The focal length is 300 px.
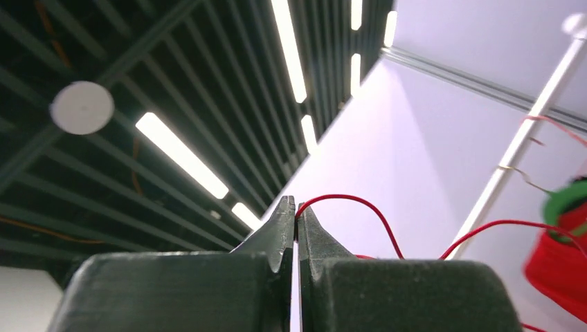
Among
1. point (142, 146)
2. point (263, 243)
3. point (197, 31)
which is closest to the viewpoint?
point (263, 243)

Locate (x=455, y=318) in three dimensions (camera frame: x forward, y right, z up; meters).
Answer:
(0.031, 0.016, -0.016)

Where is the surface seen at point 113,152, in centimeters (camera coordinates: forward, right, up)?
(154.5, -96.8, 8.6)

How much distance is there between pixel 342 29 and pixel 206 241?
2.393 m

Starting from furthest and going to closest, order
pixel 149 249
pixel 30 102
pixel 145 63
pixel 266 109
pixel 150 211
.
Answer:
pixel 266 109
pixel 149 249
pixel 150 211
pixel 145 63
pixel 30 102

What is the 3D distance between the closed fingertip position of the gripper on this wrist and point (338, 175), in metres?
0.663

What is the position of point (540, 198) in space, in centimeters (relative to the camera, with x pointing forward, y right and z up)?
(70.2, 57.4, -6.9)

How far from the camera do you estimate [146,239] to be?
217.1 centimetres

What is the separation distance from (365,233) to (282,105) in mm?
2097

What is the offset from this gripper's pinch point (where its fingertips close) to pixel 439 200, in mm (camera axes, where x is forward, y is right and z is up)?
(582, 346, -58)

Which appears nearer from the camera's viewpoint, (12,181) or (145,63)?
(12,181)

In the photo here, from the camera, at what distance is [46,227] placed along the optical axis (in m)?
1.503

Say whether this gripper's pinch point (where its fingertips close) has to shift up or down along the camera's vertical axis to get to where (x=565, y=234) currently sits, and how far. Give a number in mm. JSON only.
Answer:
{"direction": "down", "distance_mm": 86}

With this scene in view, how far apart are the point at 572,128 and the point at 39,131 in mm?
1761

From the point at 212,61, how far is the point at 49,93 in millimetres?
842

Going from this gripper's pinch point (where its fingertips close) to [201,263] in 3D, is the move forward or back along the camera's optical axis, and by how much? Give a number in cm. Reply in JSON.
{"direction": "back", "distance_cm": 11.5}

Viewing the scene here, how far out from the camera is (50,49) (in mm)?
1130

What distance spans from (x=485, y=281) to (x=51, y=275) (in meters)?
2.147

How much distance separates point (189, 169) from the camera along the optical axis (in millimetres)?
2095

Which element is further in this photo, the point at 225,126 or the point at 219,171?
the point at 219,171

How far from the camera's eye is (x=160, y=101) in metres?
1.678

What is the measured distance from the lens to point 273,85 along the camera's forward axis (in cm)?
243.3

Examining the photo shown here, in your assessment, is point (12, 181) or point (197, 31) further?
point (197, 31)

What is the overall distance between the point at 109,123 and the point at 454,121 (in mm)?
1575

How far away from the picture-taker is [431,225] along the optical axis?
2.331ft

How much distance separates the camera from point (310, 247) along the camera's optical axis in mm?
85

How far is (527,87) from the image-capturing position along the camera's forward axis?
774mm
